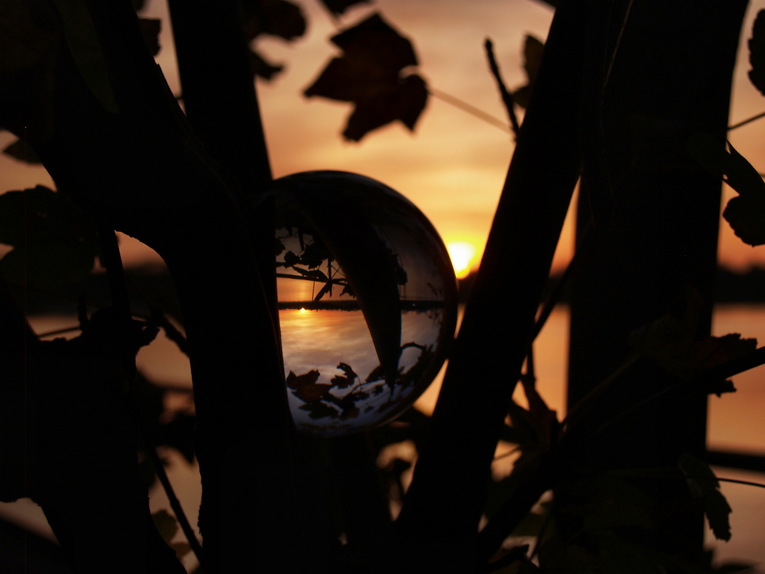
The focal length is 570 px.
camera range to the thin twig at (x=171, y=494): 7 inches
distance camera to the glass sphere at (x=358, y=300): 6 inches
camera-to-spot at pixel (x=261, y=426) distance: 5 inches
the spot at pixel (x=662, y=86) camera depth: 8 inches
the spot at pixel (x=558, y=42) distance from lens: 6 inches
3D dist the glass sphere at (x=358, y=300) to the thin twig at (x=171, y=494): 3 inches
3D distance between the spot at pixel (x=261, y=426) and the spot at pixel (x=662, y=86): 7 inches
